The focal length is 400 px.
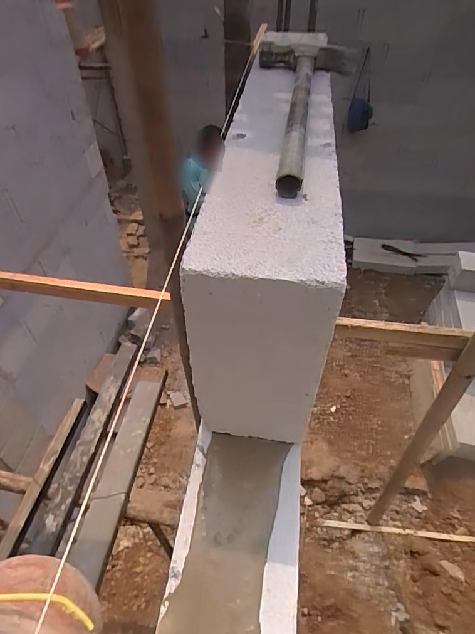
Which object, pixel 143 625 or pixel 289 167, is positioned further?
pixel 143 625

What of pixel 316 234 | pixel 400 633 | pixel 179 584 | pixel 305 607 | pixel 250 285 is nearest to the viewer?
pixel 250 285

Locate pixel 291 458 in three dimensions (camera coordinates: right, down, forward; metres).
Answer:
(0.051, 0.132, 0.369)

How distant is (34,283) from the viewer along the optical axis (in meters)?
1.605

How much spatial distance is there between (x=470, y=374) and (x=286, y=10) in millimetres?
1246

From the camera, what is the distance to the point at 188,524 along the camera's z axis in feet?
1.075

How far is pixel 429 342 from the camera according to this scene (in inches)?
55.28

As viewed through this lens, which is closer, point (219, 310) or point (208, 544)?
point (219, 310)

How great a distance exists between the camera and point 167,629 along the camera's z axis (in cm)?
28.1

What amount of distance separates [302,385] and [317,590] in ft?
8.840

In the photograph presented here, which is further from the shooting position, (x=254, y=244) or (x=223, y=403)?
(x=223, y=403)

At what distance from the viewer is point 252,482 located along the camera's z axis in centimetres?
34.8

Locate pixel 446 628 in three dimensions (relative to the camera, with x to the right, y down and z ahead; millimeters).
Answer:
(1121, 1666, 2110)

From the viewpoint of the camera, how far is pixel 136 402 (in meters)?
1.376

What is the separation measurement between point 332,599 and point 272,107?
2.757 meters

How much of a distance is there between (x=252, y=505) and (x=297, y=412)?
8.7 centimetres

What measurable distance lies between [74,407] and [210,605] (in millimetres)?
1203

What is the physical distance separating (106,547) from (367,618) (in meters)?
1.925

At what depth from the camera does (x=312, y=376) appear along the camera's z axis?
298 millimetres

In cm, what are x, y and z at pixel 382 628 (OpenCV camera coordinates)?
(79.6, 170.4, 215.7)

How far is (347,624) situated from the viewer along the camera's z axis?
7.288ft

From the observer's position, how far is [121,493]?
115.3cm

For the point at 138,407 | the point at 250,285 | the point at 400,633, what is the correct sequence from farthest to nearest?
the point at 400,633
the point at 138,407
the point at 250,285
